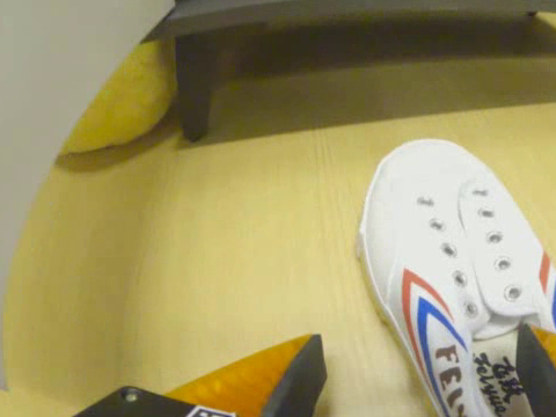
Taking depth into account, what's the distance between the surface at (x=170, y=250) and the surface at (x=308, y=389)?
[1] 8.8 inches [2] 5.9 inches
2
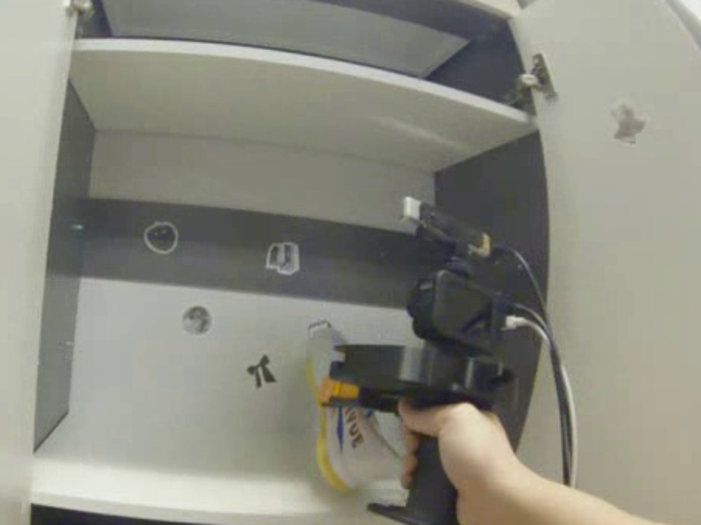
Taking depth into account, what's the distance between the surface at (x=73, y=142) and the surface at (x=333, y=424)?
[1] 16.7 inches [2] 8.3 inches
1
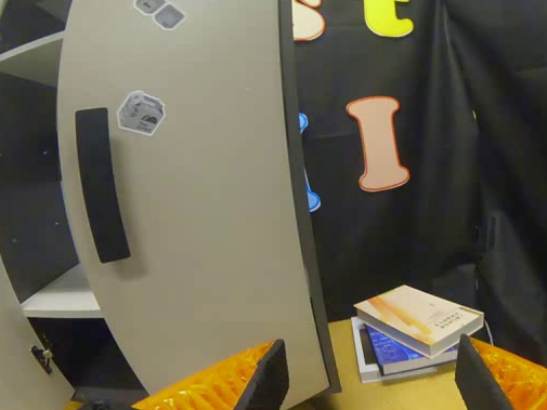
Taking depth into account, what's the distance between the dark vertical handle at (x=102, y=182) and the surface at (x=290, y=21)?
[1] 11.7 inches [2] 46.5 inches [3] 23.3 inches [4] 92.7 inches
1
